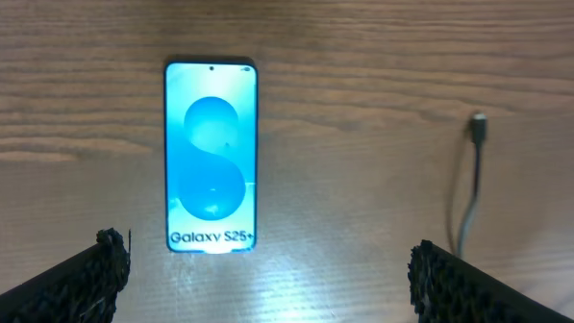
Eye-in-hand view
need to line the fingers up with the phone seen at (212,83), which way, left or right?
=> left
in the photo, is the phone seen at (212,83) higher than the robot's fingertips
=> yes
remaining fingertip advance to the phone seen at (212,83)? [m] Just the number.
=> 0.177
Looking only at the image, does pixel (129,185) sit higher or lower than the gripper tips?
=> higher
